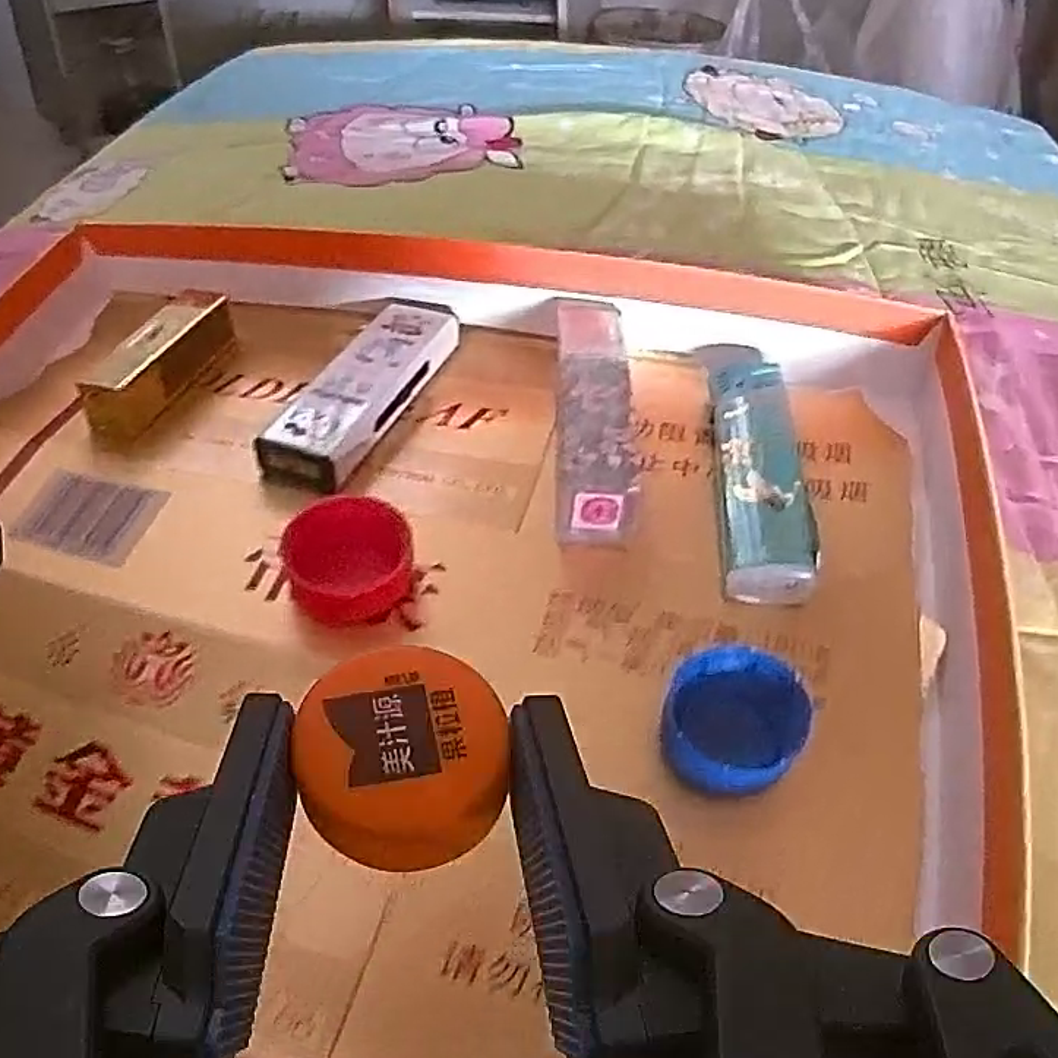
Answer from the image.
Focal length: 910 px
If this photo were flipped horizontally, which side of the orange disc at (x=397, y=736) would the blue cap at (x=738, y=716) appear on, right or left?
[A] right
[B] left
[B] left
Which way would a fan aimed from the orange disc at the blue cap at (x=738, y=716) push the air, right or left as seen by the camera?
[A] right
[B] left
[A] right
If they were matching objects, which would take up fewer pixels in this wrist-camera shot, the orange disc or the blue cap at (x=738, y=716)?
[A] the blue cap
[B] the orange disc
[A] the blue cap
Does the red cap at (x=349, y=558) miss out on being the more distant of it and the orange disc from the lens?
[A] no
[B] yes
[A] no
Turn this picture through a full turn: is the red cap at (x=349, y=558) then on the left or right of it?
[A] right
[B] left
[B] left
To tow the red cap at (x=349, y=558) closer to the centre of the photo, which side of it should the rope be tied to, left or right?
[A] left
[B] right
[B] right
